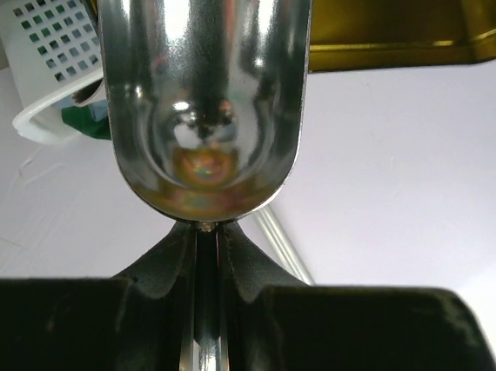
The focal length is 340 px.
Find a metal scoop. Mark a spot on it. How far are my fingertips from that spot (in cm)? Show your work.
Where the fingertips would meet: at (208, 211), depth ≈ 14.9 cm
Metal scoop: at (204, 31), depth ≈ 10.0 cm
Ahead = object depth - fingertip depth = 10.0 - 14.9 = -4.9 cm
Right of the fingertips ≈ 0.0 cm
Down from the fingertips ≈ -5.9 cm
Straight-line distance = √(ahead² + right² + down²) = √((-4.9)² + 0.0² + (-5.9)²) = 7.7 cm
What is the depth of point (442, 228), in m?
0.536
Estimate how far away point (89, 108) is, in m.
0.474
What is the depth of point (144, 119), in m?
0.108
